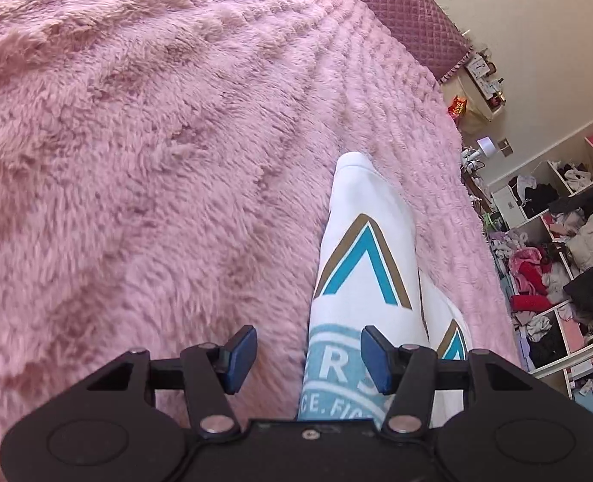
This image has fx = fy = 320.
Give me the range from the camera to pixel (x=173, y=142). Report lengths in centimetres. ~19.2 centimetres
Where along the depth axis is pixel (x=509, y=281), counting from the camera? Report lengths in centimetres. ~187.6 centimetres
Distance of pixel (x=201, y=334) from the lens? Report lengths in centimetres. ~14.8 centimetres
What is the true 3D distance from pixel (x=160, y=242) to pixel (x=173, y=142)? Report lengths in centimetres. ~7.5 centimetres
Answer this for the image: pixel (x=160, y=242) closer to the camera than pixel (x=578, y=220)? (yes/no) Yes
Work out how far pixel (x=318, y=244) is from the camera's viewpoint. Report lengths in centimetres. ~25.0 centimetres
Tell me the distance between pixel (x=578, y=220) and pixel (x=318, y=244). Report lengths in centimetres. ~252.4 centimetres
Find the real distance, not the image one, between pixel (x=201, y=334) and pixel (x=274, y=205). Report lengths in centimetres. ~11.9 centimetres
